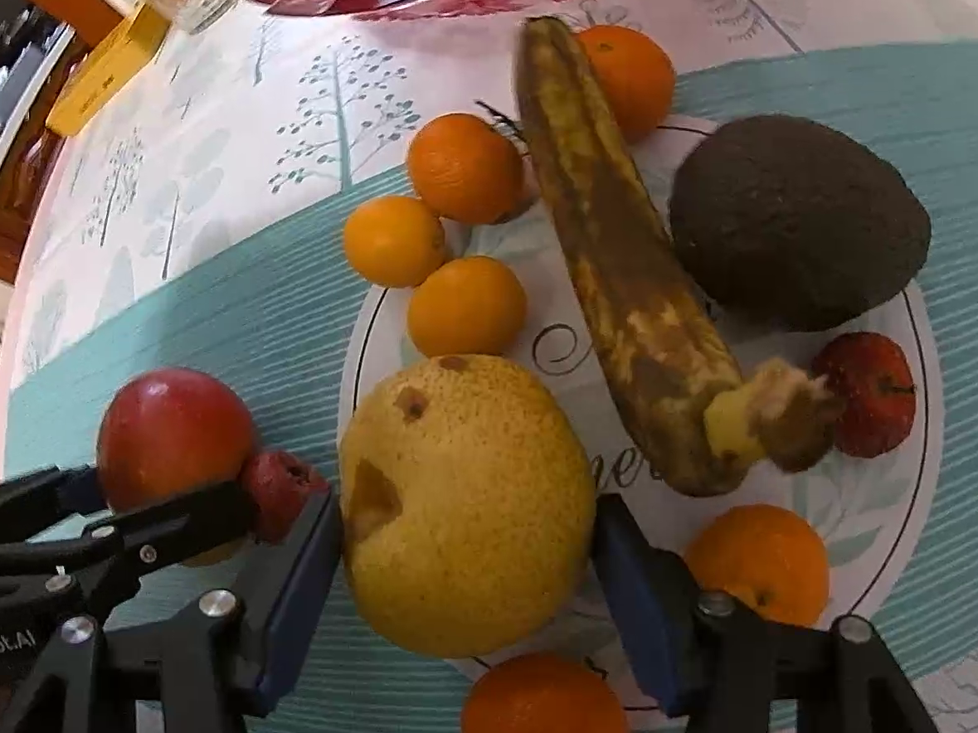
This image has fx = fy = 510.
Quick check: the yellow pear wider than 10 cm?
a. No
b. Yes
a

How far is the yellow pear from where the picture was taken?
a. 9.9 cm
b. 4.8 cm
a

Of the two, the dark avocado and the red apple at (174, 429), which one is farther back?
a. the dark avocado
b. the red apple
b

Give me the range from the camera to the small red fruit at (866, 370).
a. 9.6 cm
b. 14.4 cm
a

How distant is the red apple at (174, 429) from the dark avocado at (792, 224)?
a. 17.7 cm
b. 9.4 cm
a

